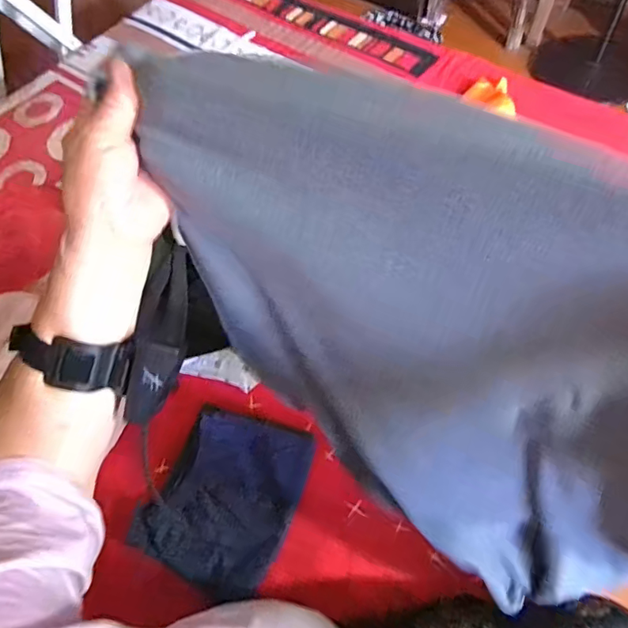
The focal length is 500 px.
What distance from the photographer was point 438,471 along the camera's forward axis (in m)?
0.489

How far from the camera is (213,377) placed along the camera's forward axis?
799 mm

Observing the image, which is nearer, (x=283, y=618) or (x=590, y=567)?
(x=283, y=618)

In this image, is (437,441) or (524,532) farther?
(524,532)

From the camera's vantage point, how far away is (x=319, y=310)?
359mm

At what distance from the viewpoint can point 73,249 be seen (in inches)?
12.94

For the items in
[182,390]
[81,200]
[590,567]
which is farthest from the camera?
[182,390]

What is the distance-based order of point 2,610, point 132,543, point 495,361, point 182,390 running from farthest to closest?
point 182,390 > point 132,543 > point 495,361 > point 2,610

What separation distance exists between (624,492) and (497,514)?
0.122 m

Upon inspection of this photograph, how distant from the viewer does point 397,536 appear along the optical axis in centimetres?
66.9

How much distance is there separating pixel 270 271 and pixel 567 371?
223 millimetres

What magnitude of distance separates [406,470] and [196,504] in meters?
0.343

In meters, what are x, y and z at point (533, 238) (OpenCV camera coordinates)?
(0.113, -0.039, 0.256)

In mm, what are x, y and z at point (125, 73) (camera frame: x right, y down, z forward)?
(-119, -152, 316)

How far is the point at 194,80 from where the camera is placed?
28.5 cm

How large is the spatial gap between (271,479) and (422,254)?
0.516 meters

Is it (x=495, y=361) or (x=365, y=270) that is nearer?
(x=365, y=270)

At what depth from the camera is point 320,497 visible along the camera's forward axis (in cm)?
70.0

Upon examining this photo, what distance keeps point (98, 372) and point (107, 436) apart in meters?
0.062

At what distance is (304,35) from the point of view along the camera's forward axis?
1.266 m

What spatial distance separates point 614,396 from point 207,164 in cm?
32.5

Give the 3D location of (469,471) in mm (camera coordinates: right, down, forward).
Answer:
(152, 154, 489)

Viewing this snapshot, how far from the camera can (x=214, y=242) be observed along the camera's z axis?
0.367 metres
